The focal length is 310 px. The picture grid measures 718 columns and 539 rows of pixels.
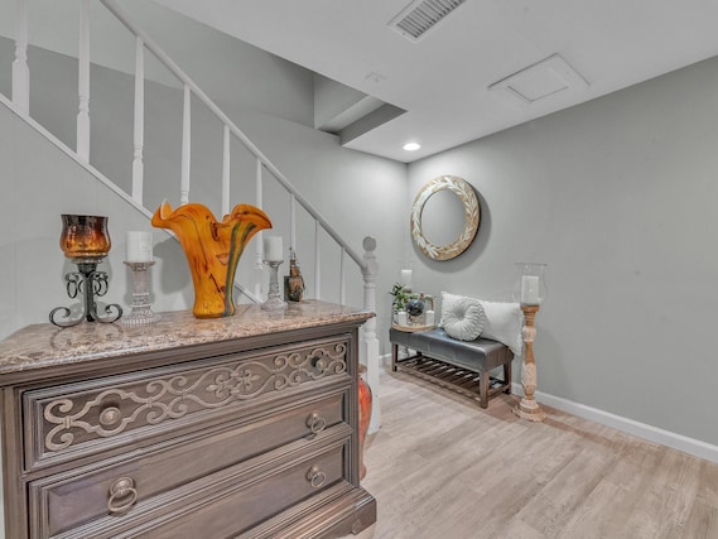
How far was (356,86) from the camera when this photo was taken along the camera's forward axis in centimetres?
220

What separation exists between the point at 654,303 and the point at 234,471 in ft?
8.91

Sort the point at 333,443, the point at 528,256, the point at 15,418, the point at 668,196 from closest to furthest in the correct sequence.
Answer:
1. the point at 15,418
2. the point at 333,443
3. the point at 668,196
4. the point at 528,256

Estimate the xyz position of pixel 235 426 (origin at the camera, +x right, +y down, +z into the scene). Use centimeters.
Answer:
(-40, 51, 101)

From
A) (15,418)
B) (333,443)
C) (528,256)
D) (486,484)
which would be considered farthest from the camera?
(528,256)

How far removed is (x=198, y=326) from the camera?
102 cm

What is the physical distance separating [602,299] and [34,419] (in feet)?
10.1

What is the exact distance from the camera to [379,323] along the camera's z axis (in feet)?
12.1

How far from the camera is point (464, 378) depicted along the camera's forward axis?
3106mm

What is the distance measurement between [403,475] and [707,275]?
7.39 feet

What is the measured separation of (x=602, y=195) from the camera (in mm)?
2347

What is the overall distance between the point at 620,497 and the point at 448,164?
9.68ft

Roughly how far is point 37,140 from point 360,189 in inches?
106

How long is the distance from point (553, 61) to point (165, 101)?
8.80ft

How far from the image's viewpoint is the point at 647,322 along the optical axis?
7.06 ft

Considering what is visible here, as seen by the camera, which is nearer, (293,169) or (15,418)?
(15,418)

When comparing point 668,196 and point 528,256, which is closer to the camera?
point 668,196

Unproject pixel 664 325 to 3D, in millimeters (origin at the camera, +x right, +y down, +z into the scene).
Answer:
(2069, 375, 2087)

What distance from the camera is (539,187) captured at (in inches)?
106

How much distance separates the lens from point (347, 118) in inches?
119

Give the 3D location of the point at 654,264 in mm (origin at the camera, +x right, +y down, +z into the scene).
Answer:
(2035, -36, 2125)

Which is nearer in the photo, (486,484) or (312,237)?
(486,484)

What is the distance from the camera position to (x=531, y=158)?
273cm
